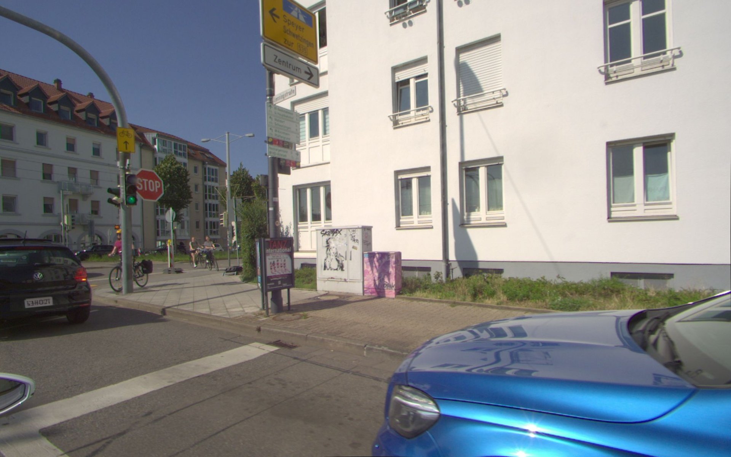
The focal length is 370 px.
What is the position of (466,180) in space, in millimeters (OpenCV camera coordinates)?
(2564, -1347, 9580)

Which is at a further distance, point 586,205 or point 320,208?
point 320,208

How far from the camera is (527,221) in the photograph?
861 centimetres

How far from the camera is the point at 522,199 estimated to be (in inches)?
341

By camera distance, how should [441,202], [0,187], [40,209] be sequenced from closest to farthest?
[441,202]
[0,187]
[40,209]

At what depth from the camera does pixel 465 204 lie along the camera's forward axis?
378 inches

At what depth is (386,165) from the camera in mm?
10730

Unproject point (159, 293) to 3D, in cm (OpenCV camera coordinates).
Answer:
(-530, 143, 959)

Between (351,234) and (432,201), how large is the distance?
275 centimetres

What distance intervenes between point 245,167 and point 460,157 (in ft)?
140

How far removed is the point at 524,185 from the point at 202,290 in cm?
851

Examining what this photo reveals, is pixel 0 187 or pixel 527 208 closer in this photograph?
pixel 527 208

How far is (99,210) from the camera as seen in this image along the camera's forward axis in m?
44.9

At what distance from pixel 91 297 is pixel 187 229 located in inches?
2120

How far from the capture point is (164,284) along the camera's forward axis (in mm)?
12156

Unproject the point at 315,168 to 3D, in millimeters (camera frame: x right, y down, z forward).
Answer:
(-1682, -2134, 12435)

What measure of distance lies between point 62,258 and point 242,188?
42.1 metres

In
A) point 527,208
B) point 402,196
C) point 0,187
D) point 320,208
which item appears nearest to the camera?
point 527,208

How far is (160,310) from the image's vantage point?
7675 millimetres

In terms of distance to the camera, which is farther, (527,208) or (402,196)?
(402,196)

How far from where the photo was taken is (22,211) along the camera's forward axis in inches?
1485

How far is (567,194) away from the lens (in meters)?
8.15

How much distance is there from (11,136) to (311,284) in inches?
1766
